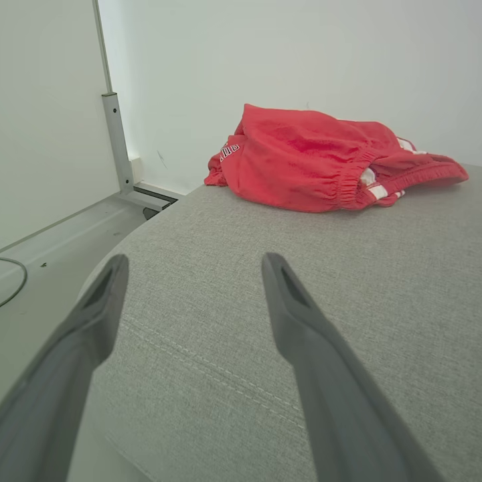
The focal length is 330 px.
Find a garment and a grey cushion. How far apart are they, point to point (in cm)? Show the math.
Garment: pixel (302, 161), depth ≈ 34.1 cm
Grey cushion: pixel (460, 280), depth ≈ 25.9 cm
Difference across the image ≈ 15.6 cm
Depth difference = 34.1 - 25.9 = 8.2 cm
Total distance = √(difference across the image² + depth difference²) = √(15.6² + 8.2²) = 17.6 cm
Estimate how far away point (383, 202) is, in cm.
34.4
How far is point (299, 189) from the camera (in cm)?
33.8
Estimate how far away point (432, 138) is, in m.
0.631
